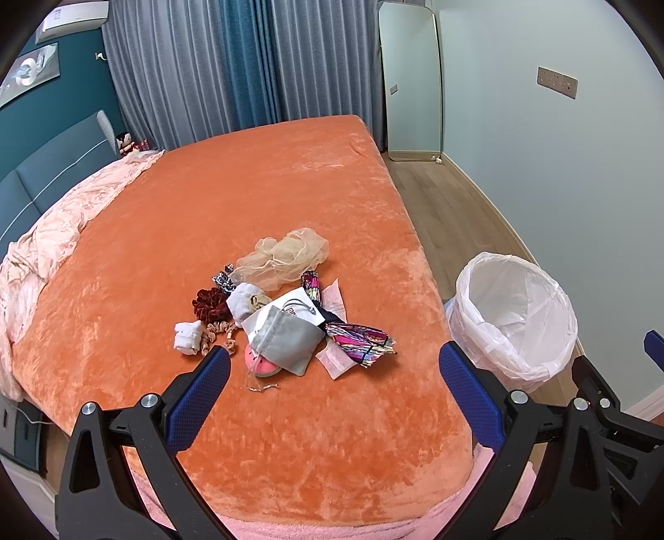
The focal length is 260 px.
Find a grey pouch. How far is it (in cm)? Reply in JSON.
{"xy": [286, 340], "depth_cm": 33.4}
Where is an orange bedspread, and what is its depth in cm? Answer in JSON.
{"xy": [374, 445], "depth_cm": 26.0}
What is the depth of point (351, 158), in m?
0.849
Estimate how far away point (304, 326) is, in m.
0.347
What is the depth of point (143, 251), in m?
0.603
